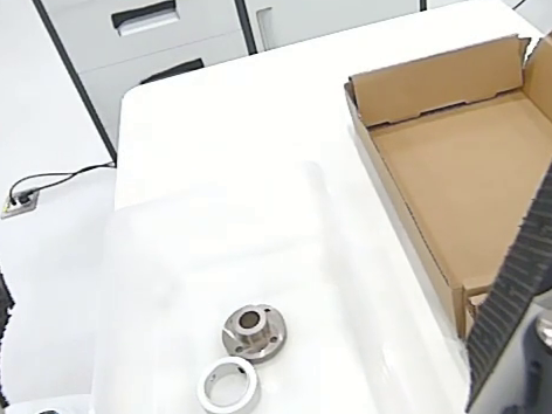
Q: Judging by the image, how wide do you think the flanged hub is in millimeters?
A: 52 millimetres
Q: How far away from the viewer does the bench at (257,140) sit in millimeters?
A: 708 millimetres
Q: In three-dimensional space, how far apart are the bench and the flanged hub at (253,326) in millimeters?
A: 281 millimetres
